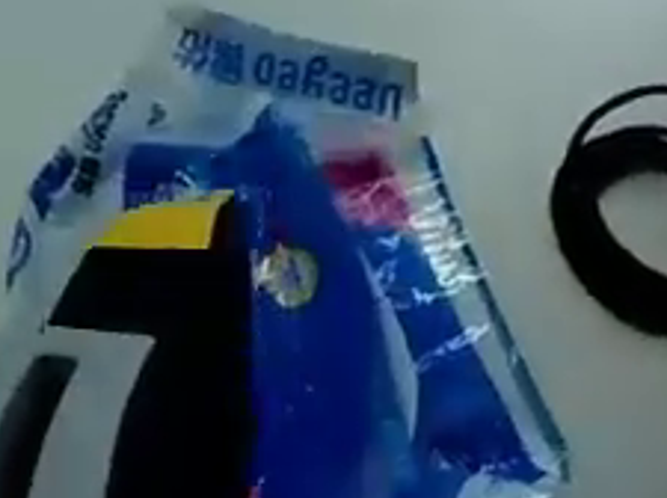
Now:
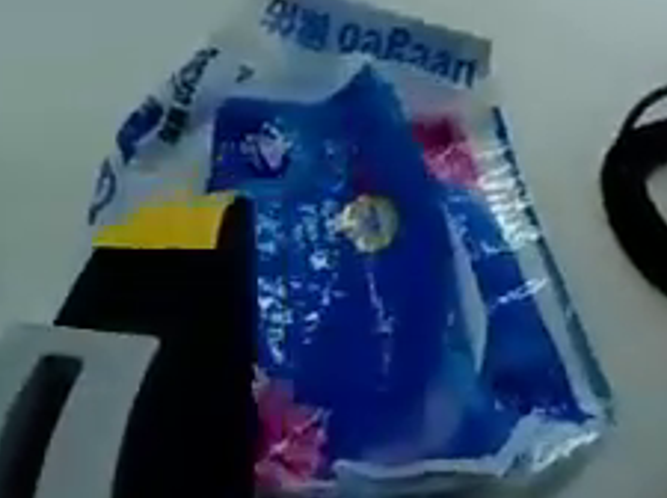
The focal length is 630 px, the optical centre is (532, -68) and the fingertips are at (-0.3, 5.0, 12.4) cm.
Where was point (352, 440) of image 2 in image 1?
out of view
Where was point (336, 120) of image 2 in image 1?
[248, 164]
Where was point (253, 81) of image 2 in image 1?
[164, 124]
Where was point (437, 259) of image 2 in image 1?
[361, 315]
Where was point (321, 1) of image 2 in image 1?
[236, 31]
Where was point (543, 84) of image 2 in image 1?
[483, 99]
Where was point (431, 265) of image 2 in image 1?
[356, 321]
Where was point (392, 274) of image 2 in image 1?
[315, 332]
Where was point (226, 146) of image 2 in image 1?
[138, 197]
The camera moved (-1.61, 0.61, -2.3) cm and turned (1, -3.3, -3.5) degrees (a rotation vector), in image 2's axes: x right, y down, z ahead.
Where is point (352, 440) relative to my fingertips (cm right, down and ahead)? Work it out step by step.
Match in image 1: out of view, so can't triangulate
Depth by eye ≈ 12.0 cm
Right of the camera ≈ -4.7 cm
Down from the camera ≈ 13.3 cm
Offset = (right, down, depth) − fingertips = (-4.7, 13.3, 12.0) − (-0.3, 5.0, 12.4) = (-4.4, 8.3, -0.4) cm
Would closing now pinch that exact spot? no
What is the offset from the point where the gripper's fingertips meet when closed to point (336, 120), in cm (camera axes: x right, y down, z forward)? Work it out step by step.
Match in image 1: (248, 164)
Lens distortion: too large to triangulate
Depth by eye ≈ 19.2 cm
Right of the camera ≈ -6.4 cm
Down from the camera ≈ 6.1 cm
Offset = (right, down, depth) − fingertips = (-6.4, 6.1, 19.2) − (-0.3, 5.0, 12.4) = (-6.1, 1.1, 6.8) cm
Would closing now pinch that exact spot? no
